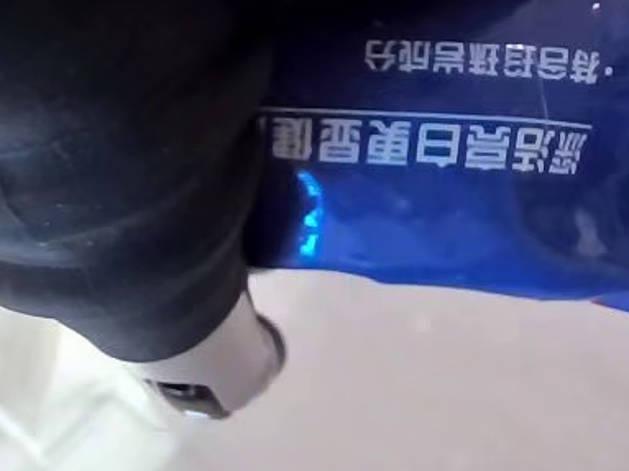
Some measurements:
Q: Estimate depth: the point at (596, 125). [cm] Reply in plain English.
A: Close to 8.6 centimetres.
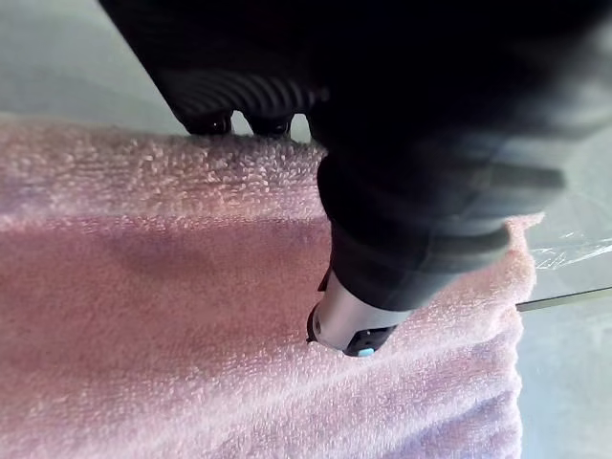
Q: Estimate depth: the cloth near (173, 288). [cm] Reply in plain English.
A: Close to 12.9 centimetres.
